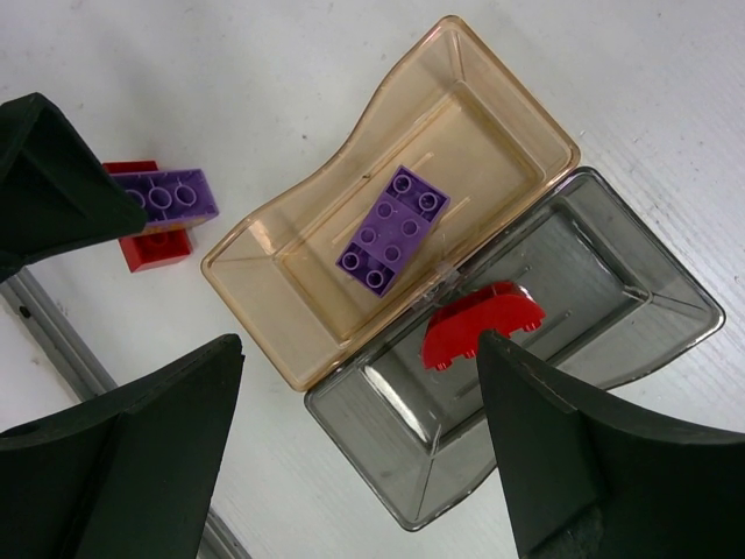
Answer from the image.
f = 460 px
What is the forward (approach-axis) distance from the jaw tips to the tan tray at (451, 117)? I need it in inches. Roughly 5.7 inches.
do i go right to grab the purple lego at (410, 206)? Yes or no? Yes
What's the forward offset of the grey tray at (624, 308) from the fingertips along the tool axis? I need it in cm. Roughly 5.8 centimeters.
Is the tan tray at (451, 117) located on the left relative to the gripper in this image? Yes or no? No
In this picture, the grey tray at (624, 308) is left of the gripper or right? Right, judging by the image.
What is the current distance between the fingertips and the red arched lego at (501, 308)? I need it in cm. I'd put it at 9.2 centimeters.
